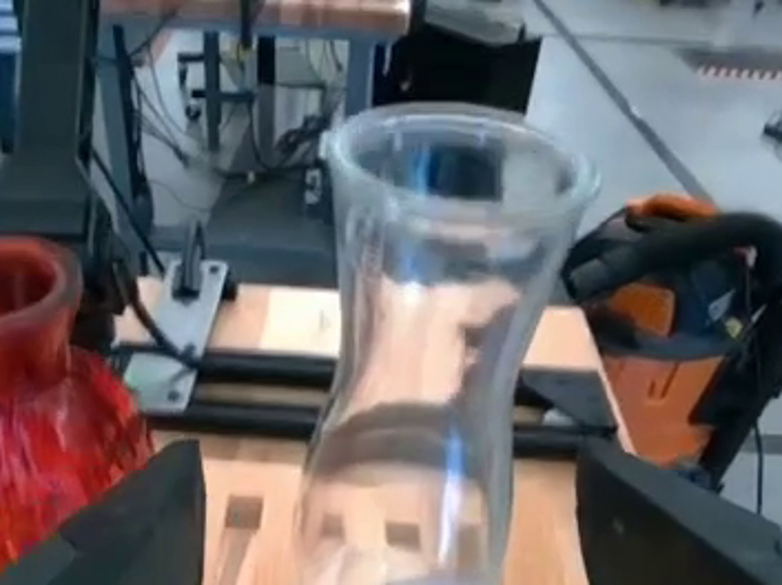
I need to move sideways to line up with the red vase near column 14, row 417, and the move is 7.7 cm to the left.
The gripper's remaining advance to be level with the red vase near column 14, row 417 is 4.5 cm.
